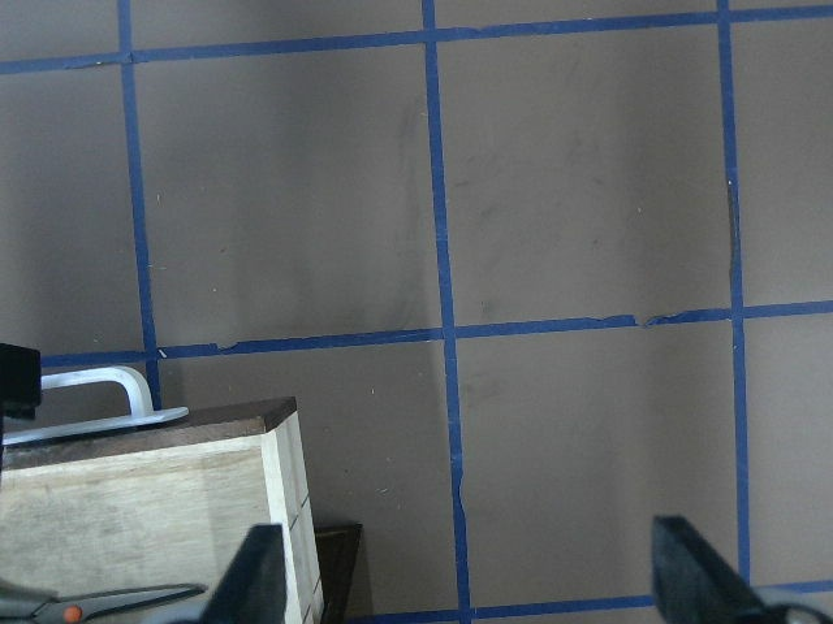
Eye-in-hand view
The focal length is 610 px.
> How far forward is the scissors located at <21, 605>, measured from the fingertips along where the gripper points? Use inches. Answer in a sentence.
The axial distance from the jaws to the scissors located at <21, 605> is 7.8in.
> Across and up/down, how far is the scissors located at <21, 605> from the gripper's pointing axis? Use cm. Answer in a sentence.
Aligning the claw with the scissors located at <21, 605> in the gripper frame takes 26.3cm to the left and 14.6cm down.
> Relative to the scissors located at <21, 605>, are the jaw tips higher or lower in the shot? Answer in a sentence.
The jaw tips are higher in the shot.
